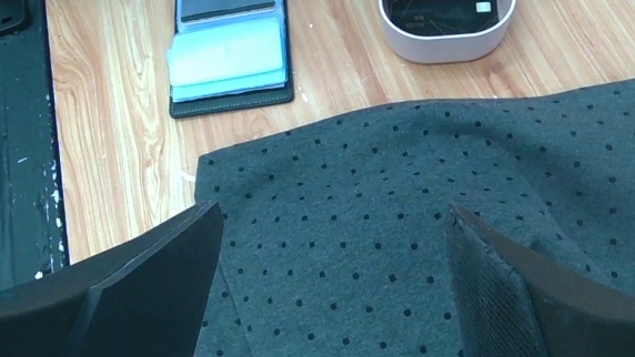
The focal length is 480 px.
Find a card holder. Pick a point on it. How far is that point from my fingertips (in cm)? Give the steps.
Where the fingertips would meet: pixel (327, 214), depth: about 14.9 cm
Card holder: pixel (228, 53), depth: about 39.4 cm
Forward = object depth - fingertip depth = 39.4 - 14.9 = 24.5 cm
Right of the fingertips: about -9.1 cm
Down from the fingertips: about -10.0 cm
Straight-line distance = sqrt(forward^2 + right^2 + down^2) = sqrt(24.5^2 + (-9.1)^2 + (-10.0)^2) = 28.0 cm
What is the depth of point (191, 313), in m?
0.125
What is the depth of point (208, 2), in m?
0.425
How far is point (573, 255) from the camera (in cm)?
25.7
